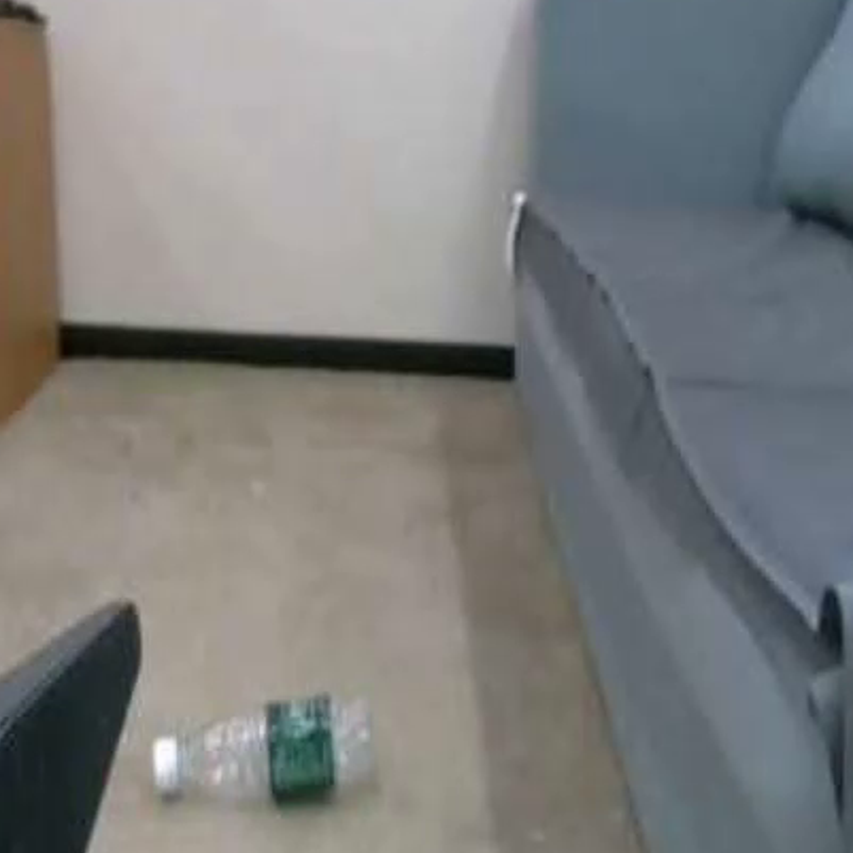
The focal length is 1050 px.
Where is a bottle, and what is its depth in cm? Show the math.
Pixel: (288, 754)
Edges: (155, 772), (369, 741)
Size in the image = sqrt((369 - 155)**2 + (772 - 741)**2) = 216 px
Real size ~ 17.7 cm
Depth = focal length * real size / size in the image = 1050 * 17.7 / 216 = 86.0 cm
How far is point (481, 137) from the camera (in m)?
1.860
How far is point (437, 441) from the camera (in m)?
1.647
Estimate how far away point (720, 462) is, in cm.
64.9
